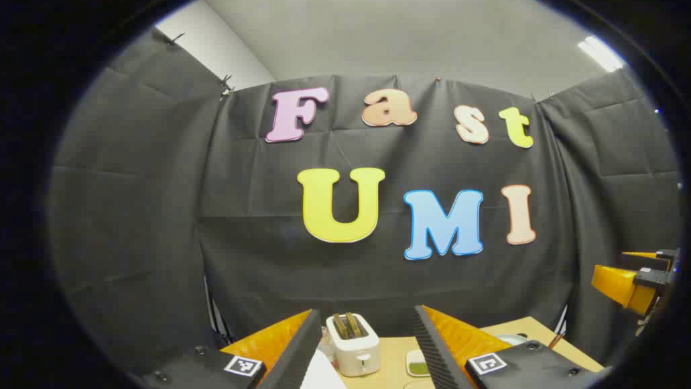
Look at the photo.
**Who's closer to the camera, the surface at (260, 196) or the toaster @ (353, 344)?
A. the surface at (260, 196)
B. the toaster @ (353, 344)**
B.

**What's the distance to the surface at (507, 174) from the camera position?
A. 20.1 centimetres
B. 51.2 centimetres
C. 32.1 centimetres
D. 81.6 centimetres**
D.

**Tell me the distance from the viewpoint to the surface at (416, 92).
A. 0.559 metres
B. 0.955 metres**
B.

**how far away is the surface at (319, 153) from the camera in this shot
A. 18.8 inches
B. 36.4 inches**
B.

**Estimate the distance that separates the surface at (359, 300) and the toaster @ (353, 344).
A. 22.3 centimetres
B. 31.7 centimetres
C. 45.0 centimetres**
B.

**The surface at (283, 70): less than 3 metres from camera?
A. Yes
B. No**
A.

